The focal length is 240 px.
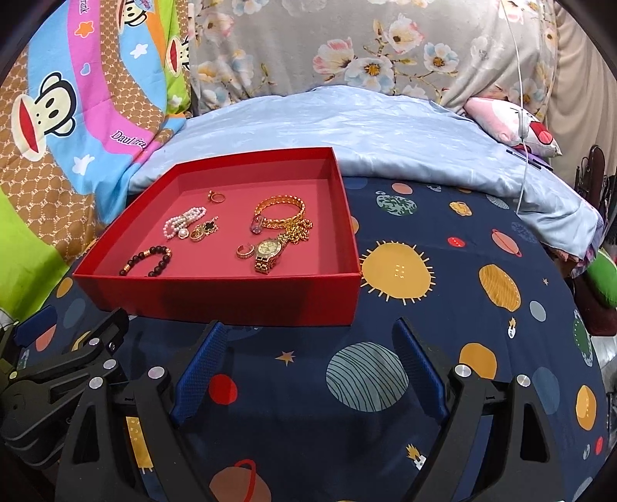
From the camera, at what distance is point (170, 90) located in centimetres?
60.7

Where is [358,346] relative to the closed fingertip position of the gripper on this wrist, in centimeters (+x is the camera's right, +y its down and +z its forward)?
(3.0, 1.9, 1.5)

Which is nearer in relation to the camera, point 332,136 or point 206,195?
point 206,195

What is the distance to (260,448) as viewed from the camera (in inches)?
3.86

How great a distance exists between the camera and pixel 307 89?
0.876 meters

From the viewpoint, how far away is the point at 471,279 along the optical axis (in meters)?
0.180

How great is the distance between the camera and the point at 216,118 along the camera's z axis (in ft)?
2.170

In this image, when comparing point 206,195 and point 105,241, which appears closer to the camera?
point 105,241

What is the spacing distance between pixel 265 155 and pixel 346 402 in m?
0.303

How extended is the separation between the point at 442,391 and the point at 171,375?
0.308ft

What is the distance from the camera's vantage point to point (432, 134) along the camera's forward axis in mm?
491

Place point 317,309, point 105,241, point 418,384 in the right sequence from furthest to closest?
point 105,241 > point 317,309 > point 418,384

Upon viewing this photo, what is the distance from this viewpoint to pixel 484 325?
0.145 metres

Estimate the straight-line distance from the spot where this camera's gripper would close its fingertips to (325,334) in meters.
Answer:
0.027

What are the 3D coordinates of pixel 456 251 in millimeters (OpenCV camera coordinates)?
(148, -8, 208)

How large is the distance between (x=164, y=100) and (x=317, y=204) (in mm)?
659

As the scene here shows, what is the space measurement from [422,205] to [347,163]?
12.0cm

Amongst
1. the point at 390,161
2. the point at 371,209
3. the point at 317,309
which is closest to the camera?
the point at 317,309

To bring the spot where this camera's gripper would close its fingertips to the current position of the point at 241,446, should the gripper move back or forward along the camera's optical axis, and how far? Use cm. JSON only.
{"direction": "back", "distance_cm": 3.1}

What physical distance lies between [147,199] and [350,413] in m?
0.312

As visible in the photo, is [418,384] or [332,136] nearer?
[418,384]

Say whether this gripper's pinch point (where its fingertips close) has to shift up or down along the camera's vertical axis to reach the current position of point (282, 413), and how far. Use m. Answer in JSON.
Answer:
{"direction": "down", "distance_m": 0.050}

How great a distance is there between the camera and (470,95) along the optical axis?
691 millimetres

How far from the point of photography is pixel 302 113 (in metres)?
0.626

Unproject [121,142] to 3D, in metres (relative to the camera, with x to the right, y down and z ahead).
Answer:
(-0.439, -0.274, 0.375)

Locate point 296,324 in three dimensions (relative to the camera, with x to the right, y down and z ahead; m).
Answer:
(-0.009, 0.042, 0.154)

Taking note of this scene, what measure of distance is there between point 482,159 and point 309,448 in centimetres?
54.2
